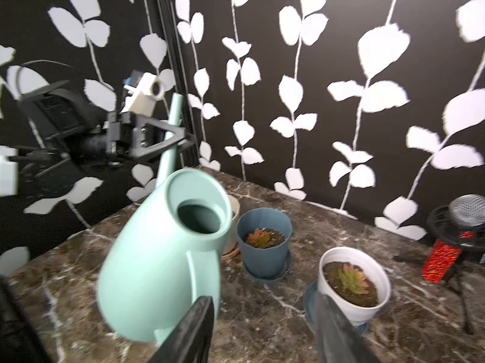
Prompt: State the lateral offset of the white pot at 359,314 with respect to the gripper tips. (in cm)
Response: 17 centimetres to the right.

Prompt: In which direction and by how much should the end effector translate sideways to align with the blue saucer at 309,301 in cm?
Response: 11 centimetres to the right.

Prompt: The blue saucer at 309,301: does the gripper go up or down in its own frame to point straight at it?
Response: Down.

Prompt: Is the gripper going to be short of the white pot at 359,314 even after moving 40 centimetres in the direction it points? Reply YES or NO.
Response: NO.

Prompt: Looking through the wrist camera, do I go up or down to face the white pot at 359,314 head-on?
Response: Down.

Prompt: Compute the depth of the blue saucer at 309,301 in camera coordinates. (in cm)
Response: 48 centimetres.

